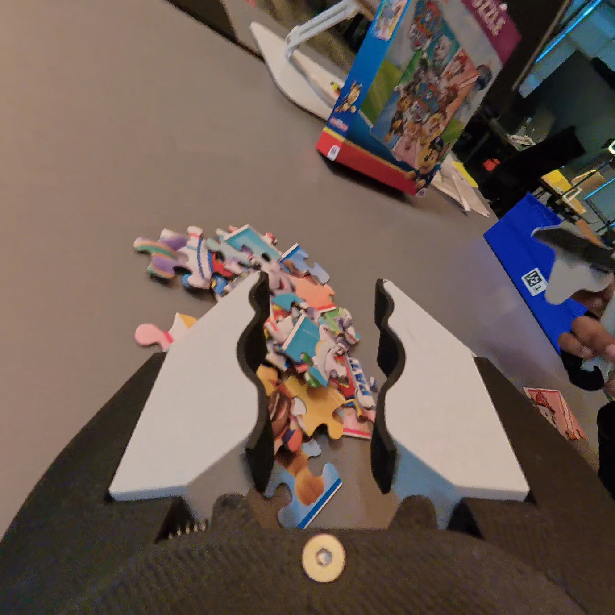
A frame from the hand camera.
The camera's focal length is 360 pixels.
Depth reading at the table at (x=40, y=163)? A rough figure will do.
8 in
Calculate the distance from pixel (x=314, y=62) to the table at (x=40, y=163). A rough figure will do.
20 in
Let me know the depth of pixel (x=349, y=103). A rough figure will do.
15 in
Give the depth of pixel (x=27, y=105) relative to the camera. A rough figure will do.
8 in
Using depth, how far is pixel (x=198, y=516) from pixel (x=78, y=418)? A rough figure will do.
4 in
Tell me the distance from the viewpoint to pixel (x=78, y=418). A rough figure will do.
6 in
